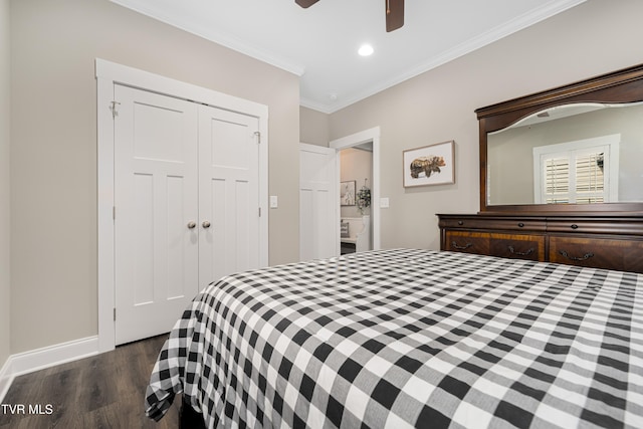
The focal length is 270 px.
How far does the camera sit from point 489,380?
46 cm

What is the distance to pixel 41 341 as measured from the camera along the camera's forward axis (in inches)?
69.3

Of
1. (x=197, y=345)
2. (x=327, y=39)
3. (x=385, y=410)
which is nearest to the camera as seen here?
(x=385, y=410)

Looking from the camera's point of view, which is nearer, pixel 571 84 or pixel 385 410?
pixel 385 410

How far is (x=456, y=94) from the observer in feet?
8.86

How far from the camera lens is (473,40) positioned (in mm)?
2521

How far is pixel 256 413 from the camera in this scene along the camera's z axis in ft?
2.35

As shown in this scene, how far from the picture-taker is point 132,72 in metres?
2.07

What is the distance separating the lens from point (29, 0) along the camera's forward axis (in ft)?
5.74

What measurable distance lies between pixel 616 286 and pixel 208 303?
159cm

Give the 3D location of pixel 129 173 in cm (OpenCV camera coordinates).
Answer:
(-144, -31, 205)

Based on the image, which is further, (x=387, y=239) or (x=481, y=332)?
(x=387, y=239)

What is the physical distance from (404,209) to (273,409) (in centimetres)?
276

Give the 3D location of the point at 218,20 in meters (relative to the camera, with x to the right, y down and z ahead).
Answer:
(-0.86, -1.63, 2.30)

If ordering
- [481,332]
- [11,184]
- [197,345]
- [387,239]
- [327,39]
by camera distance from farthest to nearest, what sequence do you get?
[387,239], [327,39], [11,184], [197,345], [481,332]

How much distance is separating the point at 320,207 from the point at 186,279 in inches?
80.4

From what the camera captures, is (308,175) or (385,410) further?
(308,175)

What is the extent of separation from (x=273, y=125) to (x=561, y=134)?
247cm

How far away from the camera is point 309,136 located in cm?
394

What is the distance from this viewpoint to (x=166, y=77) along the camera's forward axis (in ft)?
7.32

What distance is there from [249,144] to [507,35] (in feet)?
8.17

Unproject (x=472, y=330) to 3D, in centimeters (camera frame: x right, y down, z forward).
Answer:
(37, 28, 67)

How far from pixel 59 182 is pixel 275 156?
1.70 metres
